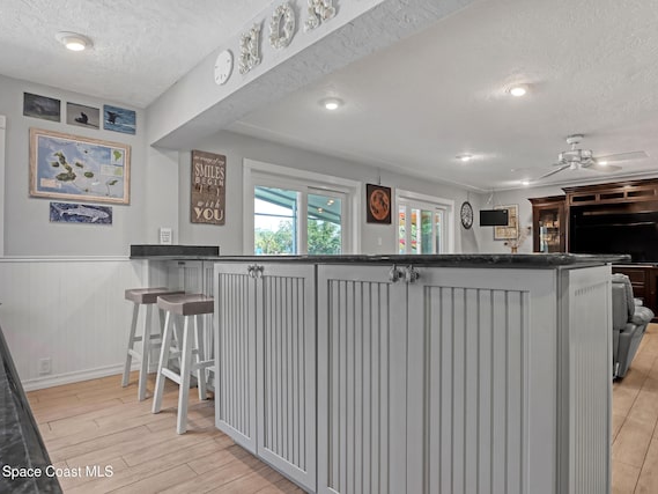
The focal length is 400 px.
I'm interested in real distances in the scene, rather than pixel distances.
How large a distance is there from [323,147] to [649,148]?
12.7ft

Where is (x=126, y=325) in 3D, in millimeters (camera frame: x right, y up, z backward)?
(-1744, -677, -3458)

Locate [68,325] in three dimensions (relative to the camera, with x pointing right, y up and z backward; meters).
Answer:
(-2.05, -0.62, -3.16)

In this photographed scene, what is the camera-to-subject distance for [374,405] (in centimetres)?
138

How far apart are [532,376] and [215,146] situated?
365 cm

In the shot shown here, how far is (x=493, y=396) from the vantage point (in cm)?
108

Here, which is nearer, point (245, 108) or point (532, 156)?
point (245, 108)

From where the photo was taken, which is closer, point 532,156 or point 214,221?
point 214,221

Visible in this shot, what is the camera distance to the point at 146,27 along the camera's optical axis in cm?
232

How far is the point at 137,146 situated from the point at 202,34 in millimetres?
1456

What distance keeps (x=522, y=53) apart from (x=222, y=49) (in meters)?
1.89

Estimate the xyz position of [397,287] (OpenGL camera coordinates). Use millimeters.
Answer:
(220, -131, -1301)

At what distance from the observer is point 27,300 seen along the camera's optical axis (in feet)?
9.76

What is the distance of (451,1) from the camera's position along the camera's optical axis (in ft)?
5.14

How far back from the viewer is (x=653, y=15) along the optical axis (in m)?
2.15

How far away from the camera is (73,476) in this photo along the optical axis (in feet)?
6.02

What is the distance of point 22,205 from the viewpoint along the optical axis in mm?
2931

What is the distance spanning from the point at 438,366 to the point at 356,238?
4.33 metres

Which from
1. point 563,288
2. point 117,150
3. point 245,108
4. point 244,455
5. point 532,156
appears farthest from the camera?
point 532,156

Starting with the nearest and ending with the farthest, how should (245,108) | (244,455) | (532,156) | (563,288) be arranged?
1. (563,288)
2. (244,455)
3. (245,108)
4. (532,156)

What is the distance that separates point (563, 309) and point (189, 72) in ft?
9.38

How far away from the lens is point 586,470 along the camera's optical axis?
117cm

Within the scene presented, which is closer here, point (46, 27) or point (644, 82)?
point (46, 27)
